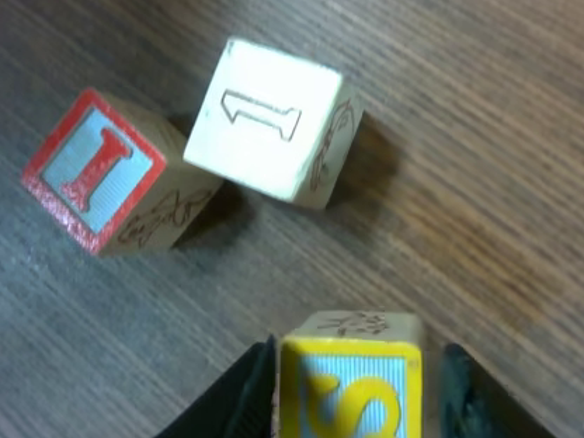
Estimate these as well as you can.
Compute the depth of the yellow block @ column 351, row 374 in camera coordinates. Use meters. 0.082 metres.
